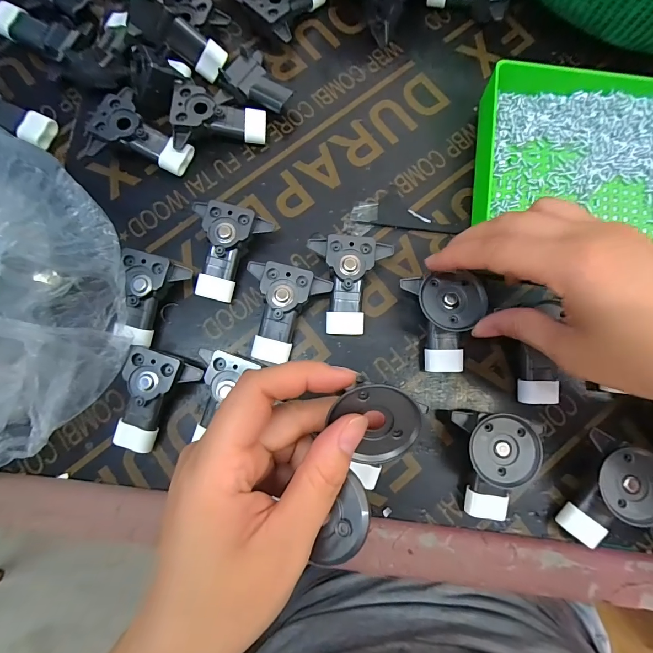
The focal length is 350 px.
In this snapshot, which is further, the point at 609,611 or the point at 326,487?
the point at 609,611

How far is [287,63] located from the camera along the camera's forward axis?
0.958ft

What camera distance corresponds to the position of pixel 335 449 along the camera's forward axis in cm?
14.6

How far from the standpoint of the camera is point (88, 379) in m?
0.210

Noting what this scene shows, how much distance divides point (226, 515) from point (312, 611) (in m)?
0.220

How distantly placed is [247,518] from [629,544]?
25.5 centimetres

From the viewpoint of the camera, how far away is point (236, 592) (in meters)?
0.127

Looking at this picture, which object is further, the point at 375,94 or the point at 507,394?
the point at 375,94

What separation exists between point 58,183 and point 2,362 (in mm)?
110

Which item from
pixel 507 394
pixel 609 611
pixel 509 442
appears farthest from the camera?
pixel 609 611

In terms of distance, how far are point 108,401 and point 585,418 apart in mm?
328

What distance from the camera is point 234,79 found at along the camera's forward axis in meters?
0.271

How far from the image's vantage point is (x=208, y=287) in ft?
0.800

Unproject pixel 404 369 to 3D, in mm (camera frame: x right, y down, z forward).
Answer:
(55, 30, 248)

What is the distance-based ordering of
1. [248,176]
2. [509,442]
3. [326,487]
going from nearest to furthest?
[326,487] → [509,442] → [248,176]

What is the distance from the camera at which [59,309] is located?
0.749ft

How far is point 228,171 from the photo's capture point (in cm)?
27.4

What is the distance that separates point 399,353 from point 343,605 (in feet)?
0.667

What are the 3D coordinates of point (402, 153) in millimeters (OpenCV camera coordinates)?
(60, -137, 277)

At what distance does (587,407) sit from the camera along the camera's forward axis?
0.244 m

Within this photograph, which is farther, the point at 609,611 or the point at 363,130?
the point at 609,611

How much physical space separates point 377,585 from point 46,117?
451 millimetres

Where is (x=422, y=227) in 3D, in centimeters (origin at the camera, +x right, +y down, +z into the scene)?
(7.2, -7.5, 26.7)
